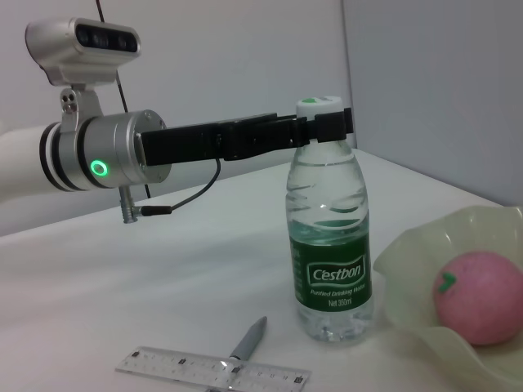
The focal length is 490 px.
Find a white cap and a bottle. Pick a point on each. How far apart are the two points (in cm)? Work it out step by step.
White cap: pixel (311, 106), depth: about 32.2 cm
Bottle: pixel (328, 203), depth: about 33.9 cm
Offset in the image plane: about 6.5 cm
Depth offset = 33.9 - 32.2 = 1.7 cm
Distance = sqrt(offset in the image plane^2 + depth offset^2) = sqrt(6.5^2 + 1.7^2) = 6.7 cm
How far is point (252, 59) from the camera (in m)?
0.751
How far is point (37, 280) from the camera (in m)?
0.554
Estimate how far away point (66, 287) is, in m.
0.528
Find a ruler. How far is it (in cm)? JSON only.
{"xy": [216, 373], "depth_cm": 36.0}
